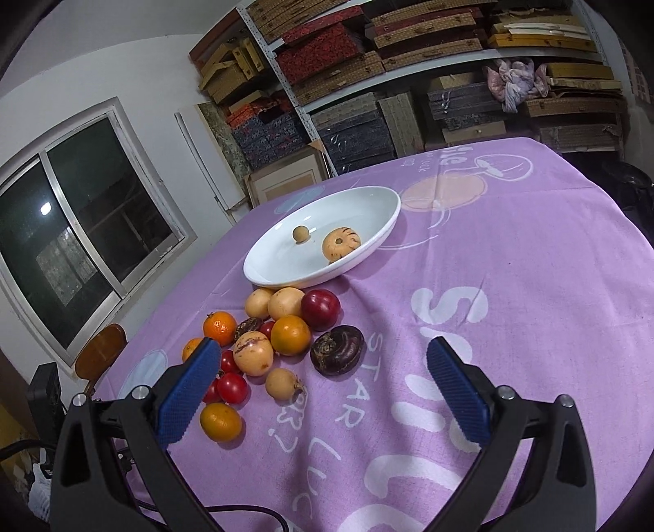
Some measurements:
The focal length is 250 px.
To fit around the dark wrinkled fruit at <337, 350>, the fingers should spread 4.8 cm.
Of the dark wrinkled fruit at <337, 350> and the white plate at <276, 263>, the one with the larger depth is the white plate.
